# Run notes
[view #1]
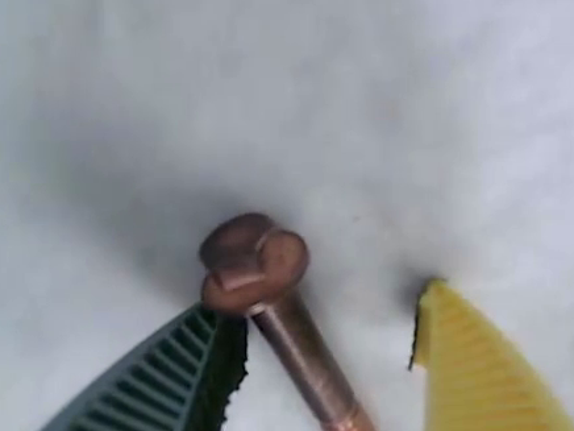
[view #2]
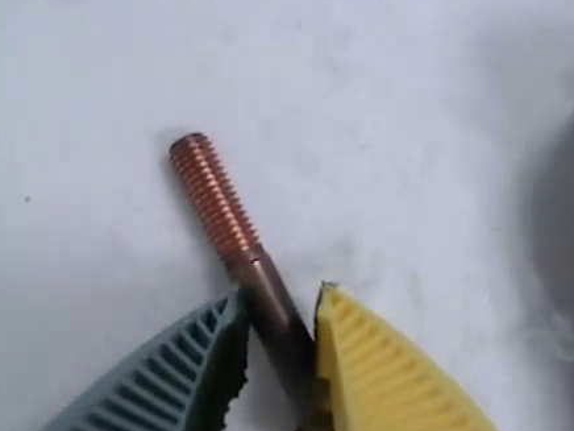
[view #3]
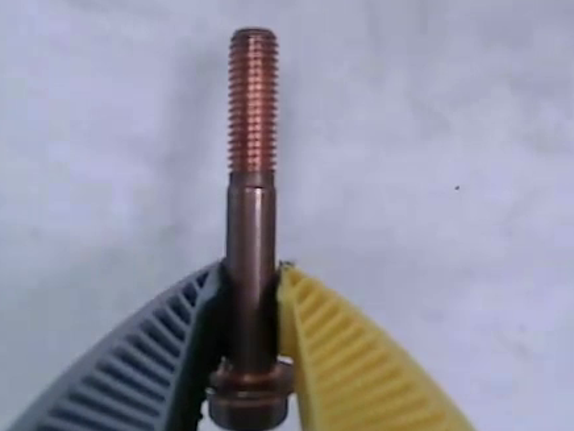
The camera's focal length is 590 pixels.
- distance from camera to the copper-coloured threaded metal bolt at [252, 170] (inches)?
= 4.6
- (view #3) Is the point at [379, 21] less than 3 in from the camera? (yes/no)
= No.
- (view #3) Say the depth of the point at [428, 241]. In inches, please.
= 6.5
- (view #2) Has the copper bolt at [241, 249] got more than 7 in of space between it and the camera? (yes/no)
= No.
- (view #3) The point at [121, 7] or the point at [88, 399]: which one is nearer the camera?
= point at [88, 399]
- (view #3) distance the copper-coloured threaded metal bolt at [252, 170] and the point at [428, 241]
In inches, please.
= 2.7
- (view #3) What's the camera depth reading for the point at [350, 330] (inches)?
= 4.2
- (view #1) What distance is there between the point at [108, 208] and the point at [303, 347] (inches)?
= 1.8
